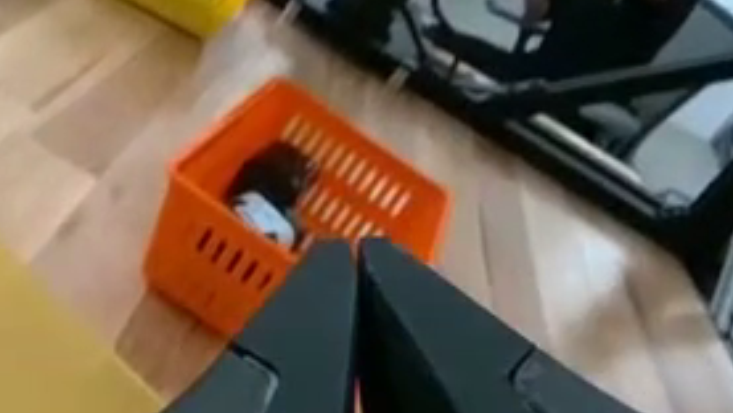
1. Tell me if the spot at pixel column 242, row 210 is beyond 80cm from the camera. Yes or no?
no
2. What depth does the camera see the spot at pixel column 403, row 123 at?
about 68.8cm
3. checking depth order, the spot at pixel column 570, row 281 or the spot at pixel column 271, row 358 nearer the camera?
the spot at pixel column 271, row 358
4. What's the spatial distance between the spot at pixel column 271, row 358 and the spot at pixel column 152, row 374?
about 26.1cm
5. Depth-wise, the spot at pixel column 152, row 374 or the spot at pixel column 308, row 236: which comes first?
the spot at pixel column 152, row 374
6. I want to know how far the spot at pixel column 403, row 123 is from the spot at pixel column 488, row 221.
about 11.2cm
7. Tell me the distance from the camera to the spot at pixel column 488, row 221.
about 63.0cm
